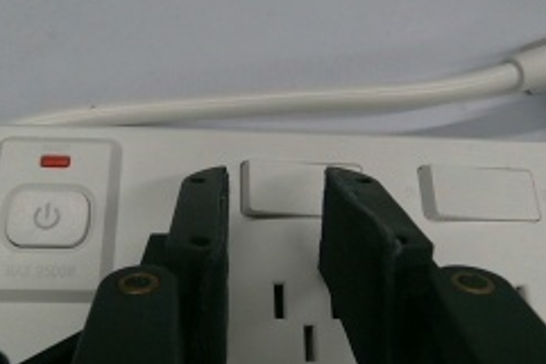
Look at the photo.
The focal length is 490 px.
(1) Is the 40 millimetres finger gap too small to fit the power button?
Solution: No.
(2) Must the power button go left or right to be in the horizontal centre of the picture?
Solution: Right.
